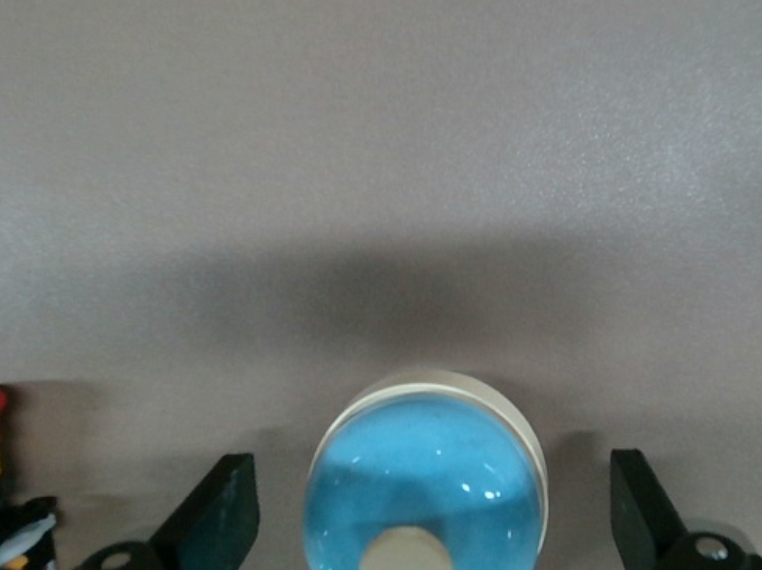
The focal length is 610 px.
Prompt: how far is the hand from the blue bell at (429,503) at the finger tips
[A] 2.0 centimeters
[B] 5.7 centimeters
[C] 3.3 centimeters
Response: C

